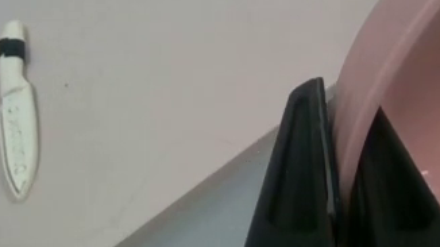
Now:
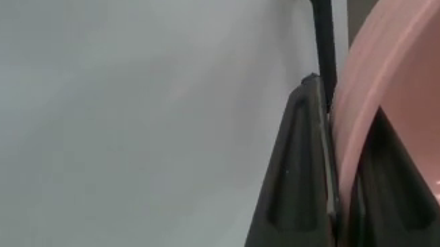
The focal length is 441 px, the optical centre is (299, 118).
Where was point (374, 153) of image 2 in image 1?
on the gripper
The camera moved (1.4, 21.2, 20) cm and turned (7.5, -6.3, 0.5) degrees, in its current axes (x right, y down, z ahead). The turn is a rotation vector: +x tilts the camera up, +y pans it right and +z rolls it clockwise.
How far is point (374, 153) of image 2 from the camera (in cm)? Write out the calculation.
Match in image 1: it moves with the camera, so can't triangulate
Estimated depth ≈ 9.4 cm
